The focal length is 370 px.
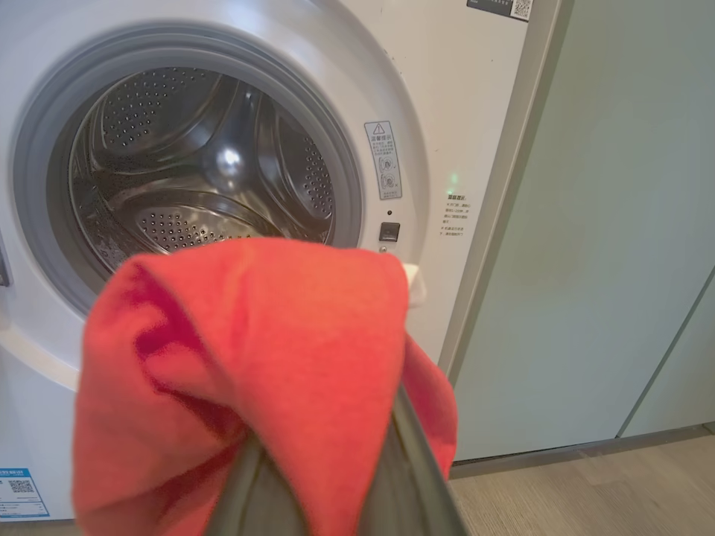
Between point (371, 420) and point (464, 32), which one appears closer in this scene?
point (371, 420)

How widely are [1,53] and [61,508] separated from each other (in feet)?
1.878

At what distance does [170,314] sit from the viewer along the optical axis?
74 millimetres

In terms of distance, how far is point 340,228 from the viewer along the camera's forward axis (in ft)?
1.307

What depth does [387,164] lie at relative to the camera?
1.238ft

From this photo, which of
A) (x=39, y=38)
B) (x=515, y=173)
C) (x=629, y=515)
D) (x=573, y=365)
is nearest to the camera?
(x=39, y=38)

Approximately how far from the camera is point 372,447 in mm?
62

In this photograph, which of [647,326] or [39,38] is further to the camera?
[647,326]

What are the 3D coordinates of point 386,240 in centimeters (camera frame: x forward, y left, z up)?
(41.6, -3.2, 3.2)

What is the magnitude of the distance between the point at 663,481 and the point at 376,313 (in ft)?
3.314

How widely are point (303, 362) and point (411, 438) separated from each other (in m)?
0.022

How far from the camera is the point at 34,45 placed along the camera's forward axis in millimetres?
269

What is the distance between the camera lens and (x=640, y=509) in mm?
683

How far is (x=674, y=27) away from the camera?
380 mm

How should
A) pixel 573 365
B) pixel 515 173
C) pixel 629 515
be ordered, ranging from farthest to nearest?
pixel 629 515 > pixel 573 365 > pixel 515 173

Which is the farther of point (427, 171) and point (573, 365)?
point (573, 365)

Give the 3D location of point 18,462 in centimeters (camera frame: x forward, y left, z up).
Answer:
(43.7, 42.6, -24.7)

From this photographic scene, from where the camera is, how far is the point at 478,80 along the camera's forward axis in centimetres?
34.3

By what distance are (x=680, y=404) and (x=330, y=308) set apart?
0.961m

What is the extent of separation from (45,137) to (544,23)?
1.546 ft

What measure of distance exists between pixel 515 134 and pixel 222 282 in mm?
391

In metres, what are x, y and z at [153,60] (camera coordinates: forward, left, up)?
(0.294, 0.171, 0.174)

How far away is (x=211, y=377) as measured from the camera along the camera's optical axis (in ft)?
0.230
